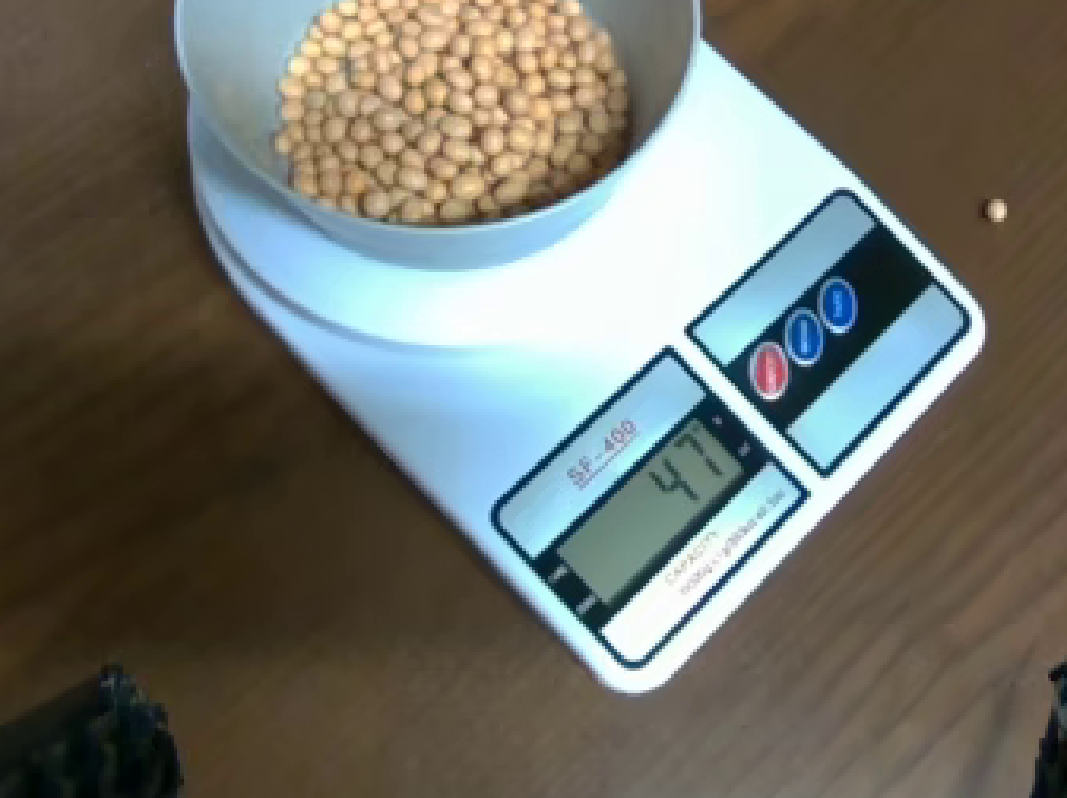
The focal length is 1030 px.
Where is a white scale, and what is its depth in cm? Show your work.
Pixel: (637, 394)
Edges: (380, 446), (752, 88)
Size in pixels = √((752 - 380)² + (446 - 88)²) = 516 px
Actual size ≈ 15.2 cm
Distance from the camera = focal length × actual size / size in pixels = 1030 × 15.2 / 516 = 30.3 cm
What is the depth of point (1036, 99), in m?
0.34
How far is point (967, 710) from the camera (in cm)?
27.6
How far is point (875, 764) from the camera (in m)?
0.27
